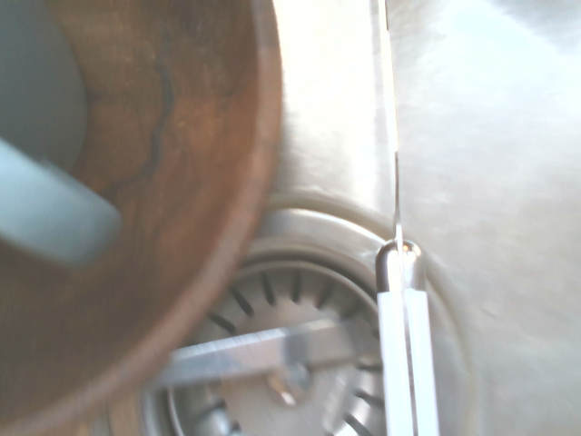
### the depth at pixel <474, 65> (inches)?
6.9 inches.

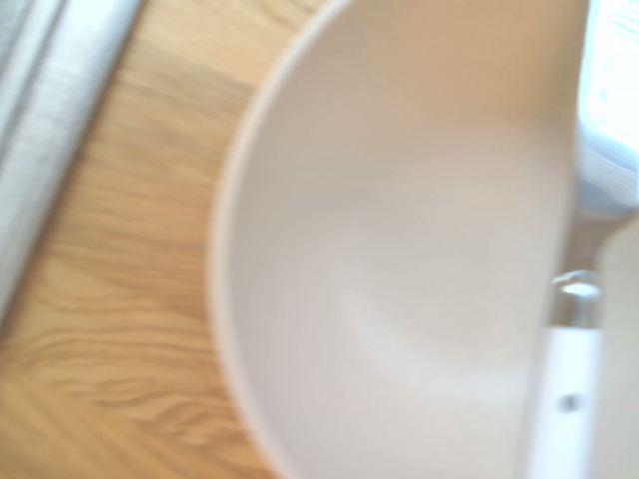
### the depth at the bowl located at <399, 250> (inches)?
10.2 inches.

